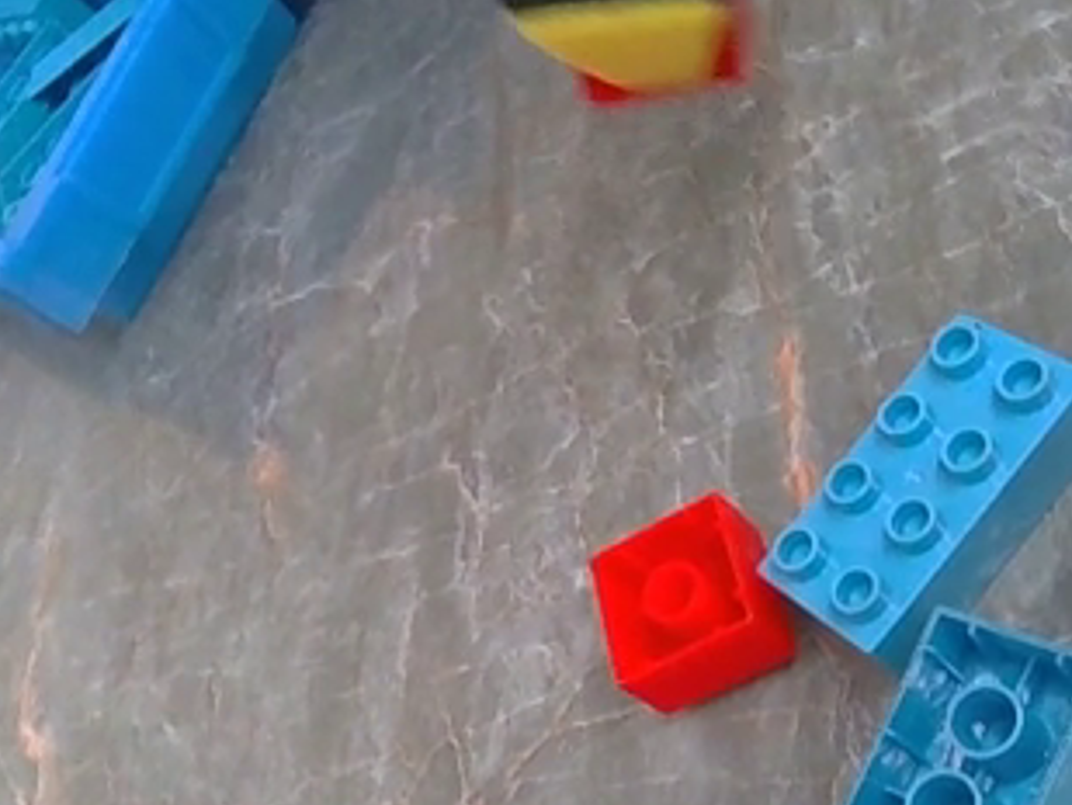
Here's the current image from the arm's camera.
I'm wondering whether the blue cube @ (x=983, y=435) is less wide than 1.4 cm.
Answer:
No.
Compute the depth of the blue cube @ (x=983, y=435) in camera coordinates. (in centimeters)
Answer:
~24.3 cm.
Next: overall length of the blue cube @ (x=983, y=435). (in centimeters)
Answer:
~6.1 cm.
